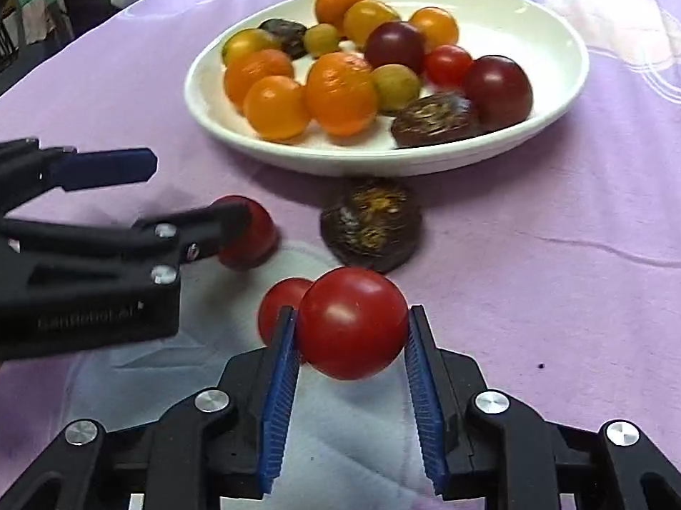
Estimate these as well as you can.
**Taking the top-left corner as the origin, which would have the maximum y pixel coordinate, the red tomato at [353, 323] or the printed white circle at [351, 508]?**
The printed white circle

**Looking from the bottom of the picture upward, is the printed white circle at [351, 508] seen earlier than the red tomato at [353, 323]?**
Yes

